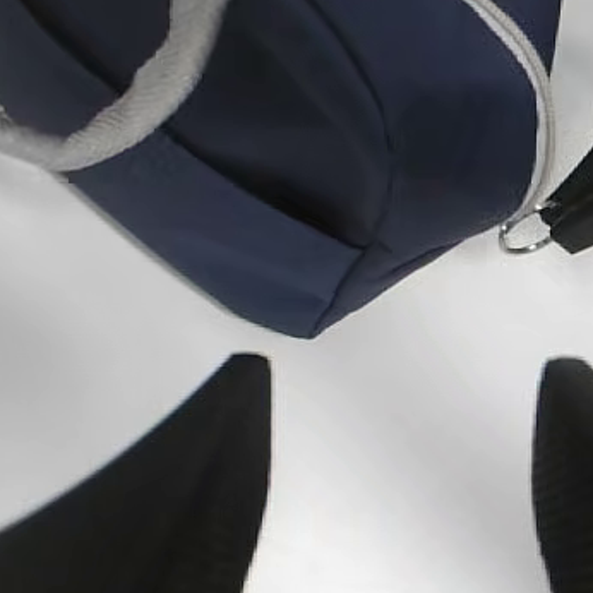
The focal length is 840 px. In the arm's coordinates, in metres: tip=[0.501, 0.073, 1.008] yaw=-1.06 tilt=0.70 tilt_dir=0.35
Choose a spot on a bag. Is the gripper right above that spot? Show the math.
Bag: pixel (278, 60)
Going straight down, the gripper lands at: (322, 493)
Gap right in the image ≈ -0.025 m
Gap up in the image ≈ 0.091 m
Image right, in the arm's axes = (cos(yaw), sin(yaw)) = (cos(-1.06), sin(-1.06)) = (0.489, -0.872)
Image up, in the arm's axes = (-sin(yaw), cos(yaw)) = (0.872, 0.489)
Move = gap right · image right + gap up · image up = -0.025 · (0.489, -0.872) + 0.091 · (0.872, 0.489) = (0.067, 0.066) m
Goal = tip + move = (0.501, 0.073) + (0.067, 0.066) = (0.568, 0.139) m
Distance to move = √(0.067² + 0.066²) = 0.094 m
Lined up (within 0.02 m)? 0.094 ≥ 0.02, so no
